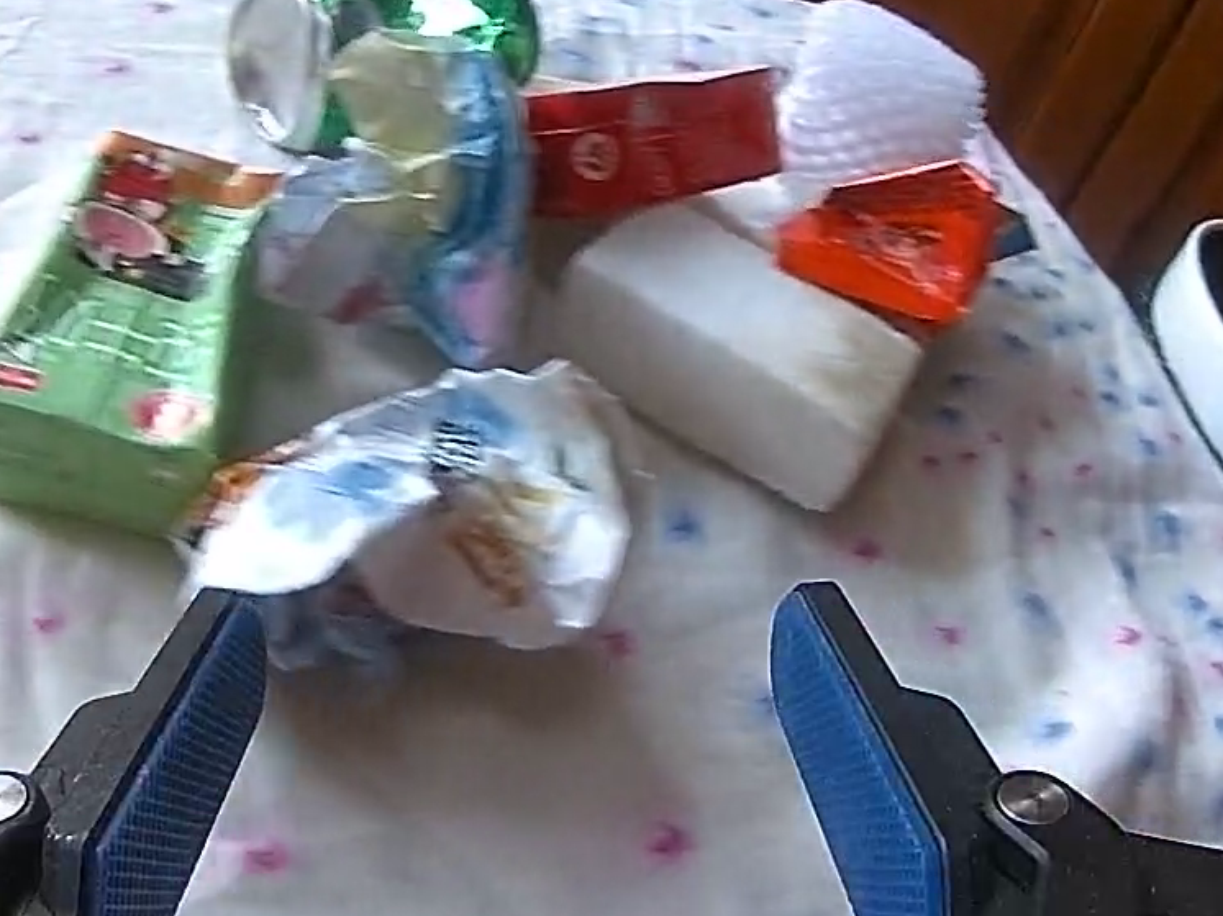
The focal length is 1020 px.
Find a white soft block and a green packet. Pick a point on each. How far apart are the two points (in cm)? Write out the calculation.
White soft block: pixel (743, 358), depth ≈ 20.3 cm
Green packet: pixel (97, 402), depth ≈ 16.1 cm
Difference across the image ≈ 11.7 cm
Depth difference = 20.3 − 16.1 = 4.2 cm
Straight-line distance = √(difference across the image² + depth difference²) = √(11.7² + 4.2²) = 12.4 cm
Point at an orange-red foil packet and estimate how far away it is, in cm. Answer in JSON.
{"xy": [907, 240], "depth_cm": 24.9}
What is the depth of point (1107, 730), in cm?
18.2
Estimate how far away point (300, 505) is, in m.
0.145
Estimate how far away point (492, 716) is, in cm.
16.7
